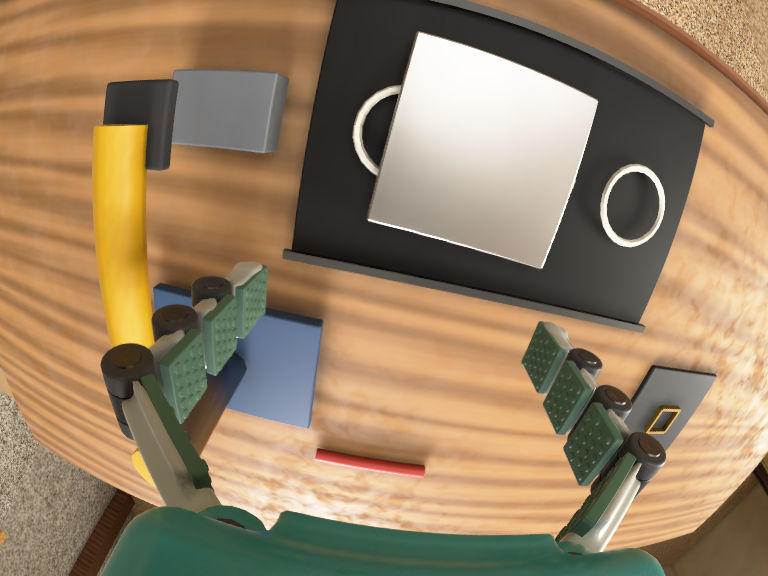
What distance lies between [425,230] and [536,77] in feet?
0.452

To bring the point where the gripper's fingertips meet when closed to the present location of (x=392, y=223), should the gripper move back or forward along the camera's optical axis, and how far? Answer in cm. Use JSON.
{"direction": "forward", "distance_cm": 10.3}

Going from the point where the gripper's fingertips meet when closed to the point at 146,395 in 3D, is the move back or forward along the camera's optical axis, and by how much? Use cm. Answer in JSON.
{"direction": "back", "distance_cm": 8.3}

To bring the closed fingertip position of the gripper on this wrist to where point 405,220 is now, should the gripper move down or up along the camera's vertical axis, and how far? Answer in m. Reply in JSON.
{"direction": "up", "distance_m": 0.060}

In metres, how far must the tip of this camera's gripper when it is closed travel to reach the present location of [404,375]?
0.209

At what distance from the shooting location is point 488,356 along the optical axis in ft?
1.089

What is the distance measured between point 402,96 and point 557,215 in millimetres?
140

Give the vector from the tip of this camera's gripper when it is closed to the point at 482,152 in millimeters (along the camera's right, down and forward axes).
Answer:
(60, -105, 80)

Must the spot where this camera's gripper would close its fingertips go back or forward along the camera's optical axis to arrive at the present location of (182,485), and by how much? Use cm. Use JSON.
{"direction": "back", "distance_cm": 9.6}

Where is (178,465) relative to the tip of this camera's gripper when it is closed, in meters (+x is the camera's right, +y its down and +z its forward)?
(-0.046, 0.021, -0.096)

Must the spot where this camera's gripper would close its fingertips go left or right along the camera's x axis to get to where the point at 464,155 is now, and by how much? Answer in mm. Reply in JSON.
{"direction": "right", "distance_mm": 47}

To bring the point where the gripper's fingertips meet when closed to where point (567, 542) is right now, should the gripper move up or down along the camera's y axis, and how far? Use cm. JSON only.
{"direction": "down", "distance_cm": 3.7}

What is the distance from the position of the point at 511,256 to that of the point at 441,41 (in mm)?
162

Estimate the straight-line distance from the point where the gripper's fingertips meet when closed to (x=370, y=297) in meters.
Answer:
0.163

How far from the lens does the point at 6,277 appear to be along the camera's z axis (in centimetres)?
32.3

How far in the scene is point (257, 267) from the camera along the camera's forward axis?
0.136 metres

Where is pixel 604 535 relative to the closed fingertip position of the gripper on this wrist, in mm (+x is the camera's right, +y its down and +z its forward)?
(42, 44, -92)

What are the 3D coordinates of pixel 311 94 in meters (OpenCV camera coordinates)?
(-0.055, -0.148, 0.244)

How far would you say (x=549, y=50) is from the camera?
0.690ft

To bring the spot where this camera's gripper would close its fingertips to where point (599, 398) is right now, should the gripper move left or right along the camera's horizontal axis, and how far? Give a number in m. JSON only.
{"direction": "right", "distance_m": 0.062}
